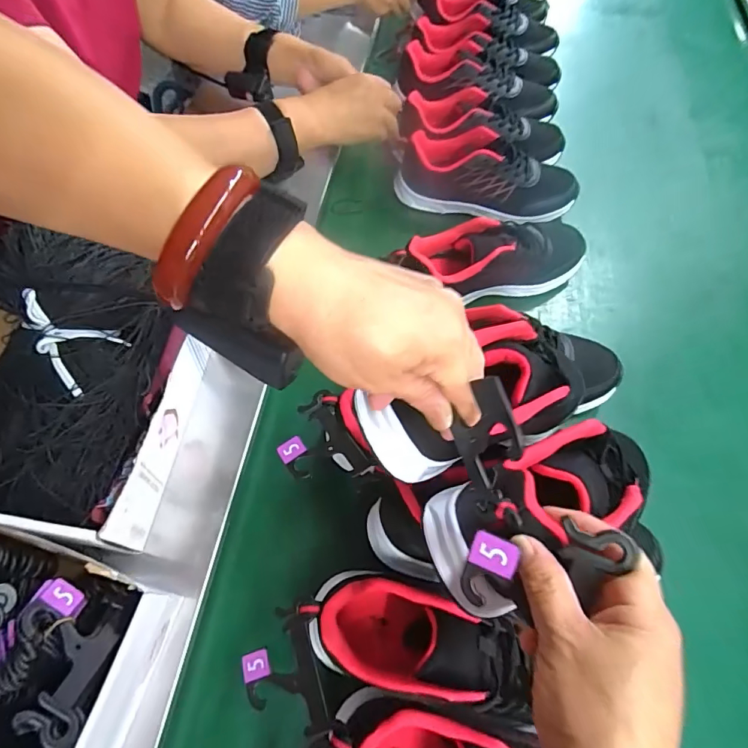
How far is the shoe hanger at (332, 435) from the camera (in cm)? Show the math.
Edges: (276, 451), (371, 451)
Physical size parallel to the image plane ≈ 8.7 cm
Size in the image = 371 - 276 = 95 px
Focal length ≈ 460 px
Depth = focal length * physical size / size in the image = 460 * 8.7 / 95 = 42.1 cm
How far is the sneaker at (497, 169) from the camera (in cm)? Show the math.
Edges: (398, 167), (580, 188)
Physical size parallel to the image plane ≈ 25.8 cm
Size in the image = sqrt((580 - 398)^2 + (188 - 167)^2) = 183 px
Depth = focal length * physical size / size in the image = 460 * 25.8 / 183 = 64.9 cm
